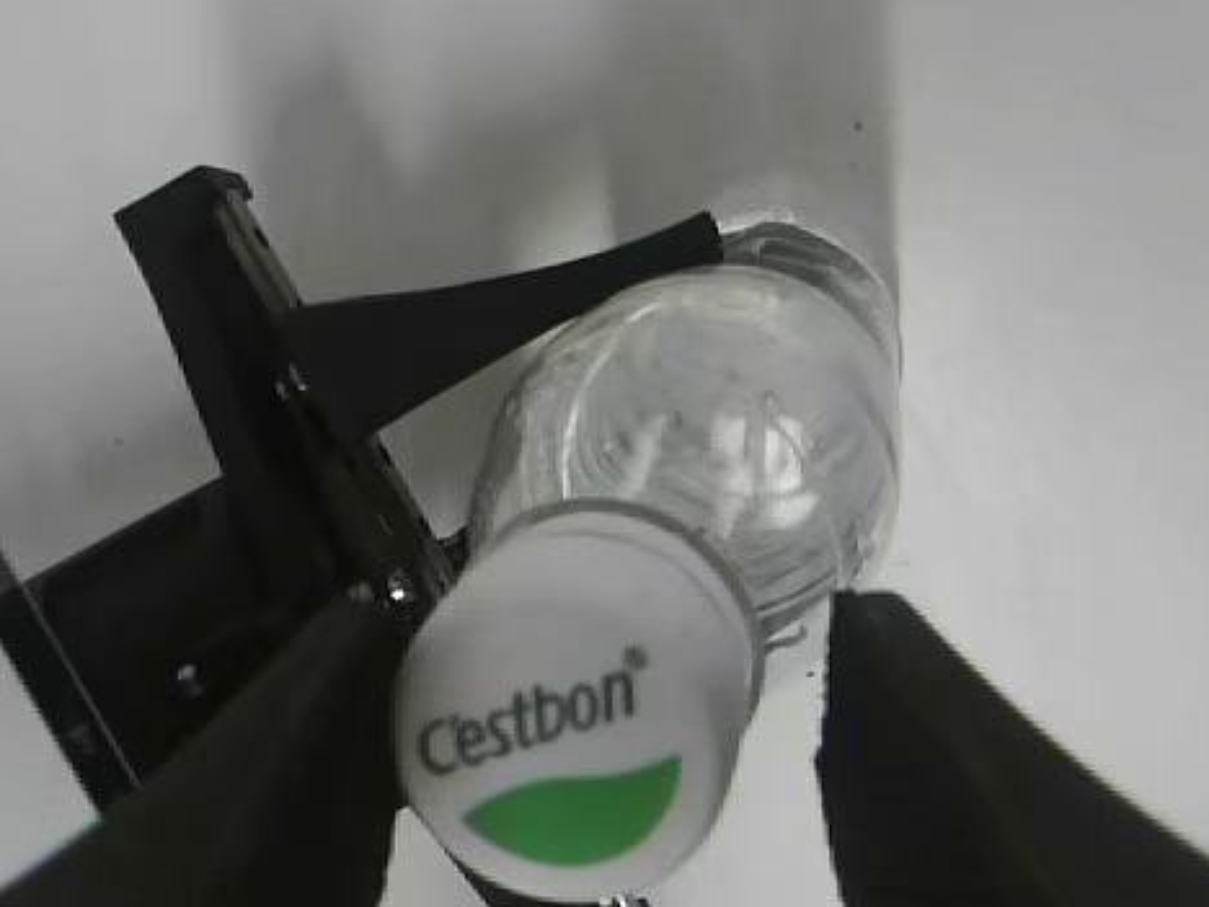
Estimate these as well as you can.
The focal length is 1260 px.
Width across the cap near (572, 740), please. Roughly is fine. roughly 3 cm
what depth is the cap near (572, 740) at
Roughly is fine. It's 12 cm away.
